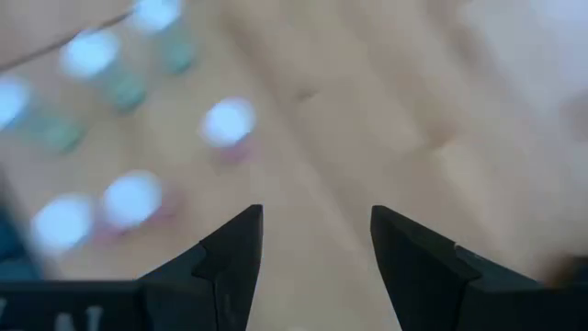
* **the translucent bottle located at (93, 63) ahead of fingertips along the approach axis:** 9 cm
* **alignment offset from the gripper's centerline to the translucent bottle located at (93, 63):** left: 13 cm, up: 5 cm
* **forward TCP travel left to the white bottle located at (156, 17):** 11 cm
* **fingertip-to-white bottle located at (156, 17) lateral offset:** left: 9 cm
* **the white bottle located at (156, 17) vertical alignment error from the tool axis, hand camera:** up: 8 cm
